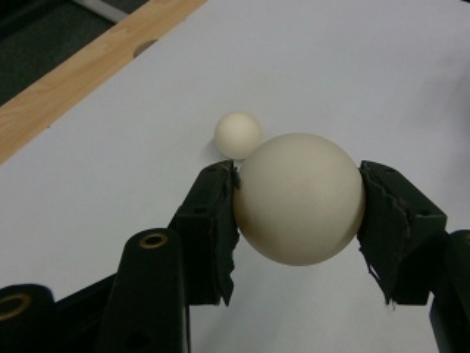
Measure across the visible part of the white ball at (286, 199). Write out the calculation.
Physical size: about 3.4 cm
Edges: (234, 199), (363, 199)
Apparent size = 363 - 234 = 129 px
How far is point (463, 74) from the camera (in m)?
0.33
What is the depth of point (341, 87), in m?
0.32
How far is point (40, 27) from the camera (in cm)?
145.8
